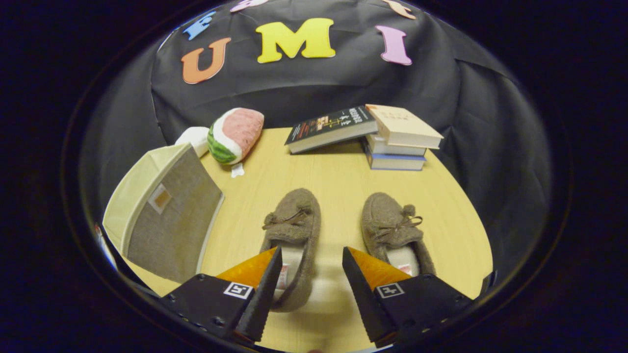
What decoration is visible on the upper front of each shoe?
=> A bow with pom-poms
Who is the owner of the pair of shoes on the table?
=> The photo cannot show this
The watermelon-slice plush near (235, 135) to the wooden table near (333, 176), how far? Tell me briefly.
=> Close to 0.303 m.
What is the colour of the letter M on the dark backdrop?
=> Yellow
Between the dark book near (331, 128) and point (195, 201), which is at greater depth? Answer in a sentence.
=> It would be the dark book near (331, 128).
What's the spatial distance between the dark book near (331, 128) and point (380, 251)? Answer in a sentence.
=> That's roughly 0.355 m.
